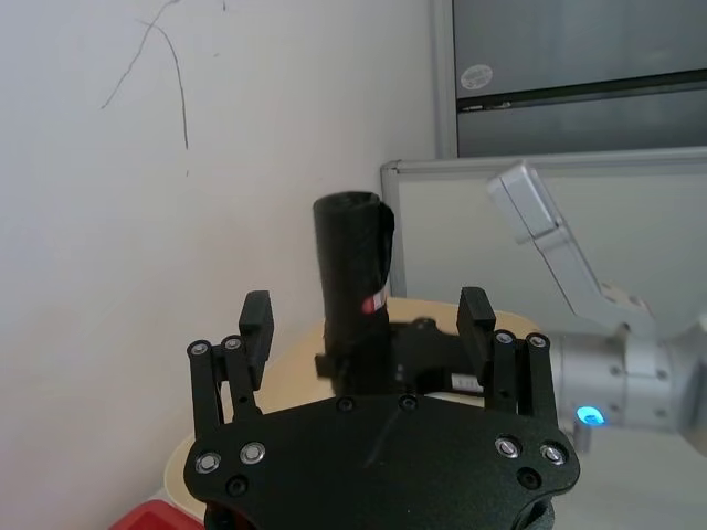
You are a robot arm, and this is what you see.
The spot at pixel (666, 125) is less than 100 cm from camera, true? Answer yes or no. yes
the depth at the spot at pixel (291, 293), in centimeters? 55.6 cm
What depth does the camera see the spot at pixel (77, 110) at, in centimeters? 30.8 cm
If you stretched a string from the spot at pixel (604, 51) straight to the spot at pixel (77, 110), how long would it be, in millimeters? 795 mm
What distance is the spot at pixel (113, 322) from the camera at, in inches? 14.3 in
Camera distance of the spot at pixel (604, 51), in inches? 28.7 in
